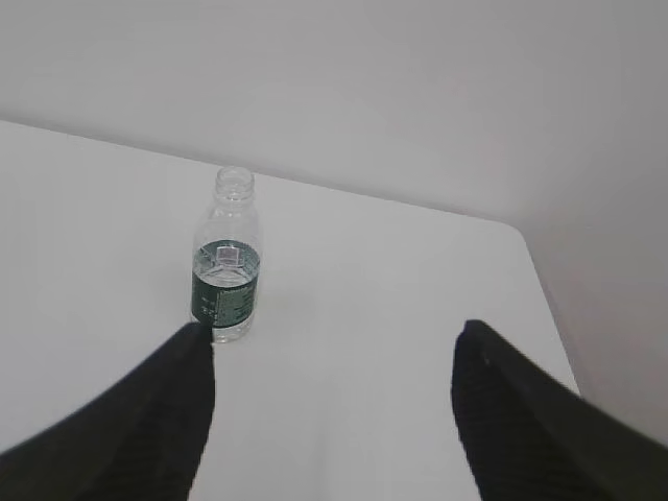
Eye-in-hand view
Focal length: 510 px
depth of the bottle at column 223, row 267
Tell me briefly. Its depth is about 42.2 cm.
depth of the point at column 151, row 168
Tell me briefly. Its depth is about 66.0 cm.
depth of the point at column 272, row 291
Tell me briefly. Its depth is about 54.2 cm.
depth of the point at column 376, row 361
Tell me briefly. Its depth is about 49.8 cm.
